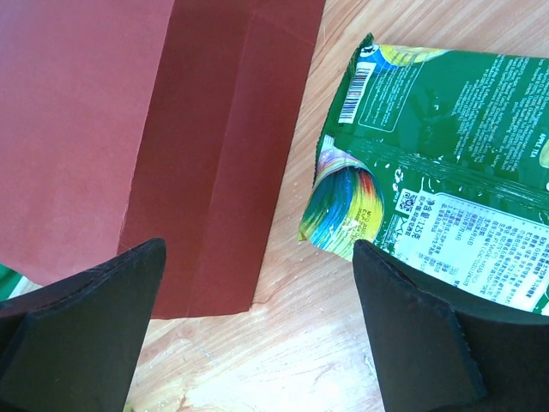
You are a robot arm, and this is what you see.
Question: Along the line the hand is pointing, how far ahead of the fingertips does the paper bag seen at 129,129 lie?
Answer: 6.7 centimetres

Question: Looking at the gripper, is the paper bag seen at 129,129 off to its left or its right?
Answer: left

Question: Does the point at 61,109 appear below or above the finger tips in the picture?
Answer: above

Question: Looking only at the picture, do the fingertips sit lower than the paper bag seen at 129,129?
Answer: yes

